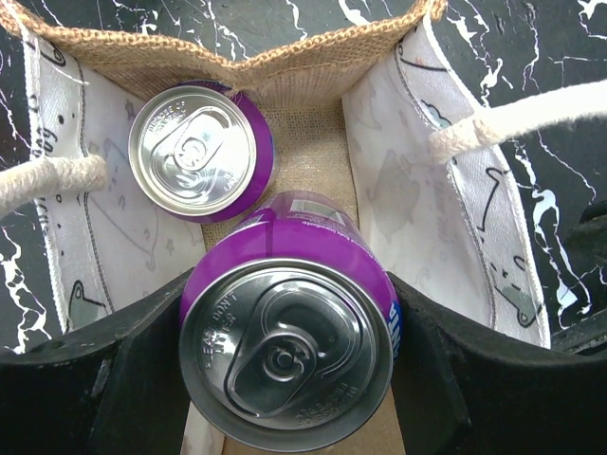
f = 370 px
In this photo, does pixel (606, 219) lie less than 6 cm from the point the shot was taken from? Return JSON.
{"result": false}
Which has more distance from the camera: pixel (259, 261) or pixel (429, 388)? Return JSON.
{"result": "pixel (259, 261)"}
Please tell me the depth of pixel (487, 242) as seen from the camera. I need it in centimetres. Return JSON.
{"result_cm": 14.9}
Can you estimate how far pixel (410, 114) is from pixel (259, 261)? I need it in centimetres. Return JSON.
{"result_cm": 10.0}
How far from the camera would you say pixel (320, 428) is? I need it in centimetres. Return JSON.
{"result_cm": 6.3}
